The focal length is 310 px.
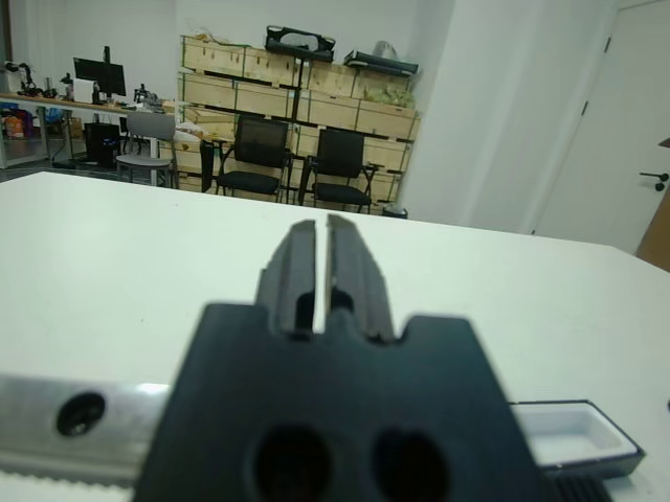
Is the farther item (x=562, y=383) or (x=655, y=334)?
(x=655, y=334)

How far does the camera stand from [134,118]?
2.247 meters

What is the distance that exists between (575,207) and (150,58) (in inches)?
175.75

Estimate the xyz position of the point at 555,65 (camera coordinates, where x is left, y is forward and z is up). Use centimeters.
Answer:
(-174.9, 221.9, 137.4)

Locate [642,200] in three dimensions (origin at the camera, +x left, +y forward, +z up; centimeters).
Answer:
(-189.5, 174.2, 30.5)

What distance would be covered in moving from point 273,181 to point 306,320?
8.081 feet

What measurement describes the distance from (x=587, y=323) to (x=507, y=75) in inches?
103.94

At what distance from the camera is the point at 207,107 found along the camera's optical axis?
2780 millimetres

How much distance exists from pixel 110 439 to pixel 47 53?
530.7cm

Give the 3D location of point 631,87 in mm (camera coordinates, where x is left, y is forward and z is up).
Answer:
(-2010, 1880, 1055)

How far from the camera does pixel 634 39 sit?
184.8 centimetres

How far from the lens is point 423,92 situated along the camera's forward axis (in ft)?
8.428

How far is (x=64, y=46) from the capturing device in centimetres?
354.2

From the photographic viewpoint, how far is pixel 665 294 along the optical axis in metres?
0.512

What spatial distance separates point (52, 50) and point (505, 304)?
5247 millimetres

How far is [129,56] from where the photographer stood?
3.546 metres

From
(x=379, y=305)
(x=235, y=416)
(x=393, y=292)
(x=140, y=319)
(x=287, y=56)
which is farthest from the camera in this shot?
(x=287, y=56)

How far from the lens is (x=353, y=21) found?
2870 mm

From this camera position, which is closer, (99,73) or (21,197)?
(21,197)

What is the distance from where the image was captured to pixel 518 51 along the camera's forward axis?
225.2 cm

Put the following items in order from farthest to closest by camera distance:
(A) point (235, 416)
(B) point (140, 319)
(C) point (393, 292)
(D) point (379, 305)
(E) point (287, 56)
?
(E) point (287, 56) > (C) point (393, 292) > (B) point (140, 319) > (D) point (379, 305) > (A) point (235, 416)

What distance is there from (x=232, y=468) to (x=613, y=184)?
2.750 m
